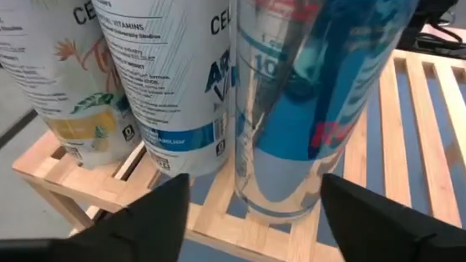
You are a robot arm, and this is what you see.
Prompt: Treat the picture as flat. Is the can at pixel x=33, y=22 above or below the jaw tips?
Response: above

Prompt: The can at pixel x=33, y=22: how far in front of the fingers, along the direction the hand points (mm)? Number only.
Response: 22

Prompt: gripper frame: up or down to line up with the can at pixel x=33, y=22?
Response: up

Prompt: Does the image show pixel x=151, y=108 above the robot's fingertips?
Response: yes

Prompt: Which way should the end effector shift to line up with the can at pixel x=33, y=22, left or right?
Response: left

